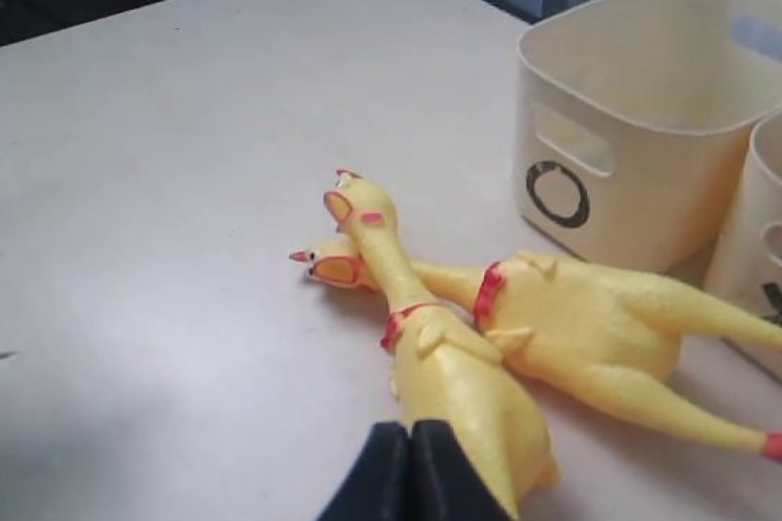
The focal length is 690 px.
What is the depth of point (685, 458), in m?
0.428
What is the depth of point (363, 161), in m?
0.658
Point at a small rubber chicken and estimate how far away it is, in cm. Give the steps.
Location: (592, 329)
Edges: (613, 416), (660, 275)
Size in pixels = √((660 - 613)² + (416 - 275)²) = 149 px
Real size ≈ 8.8 cm
Distance from the camera = focal length × real size / size in pixels = 690 × 8.8 / 149 = 40.8 cm
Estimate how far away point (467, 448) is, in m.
0.344
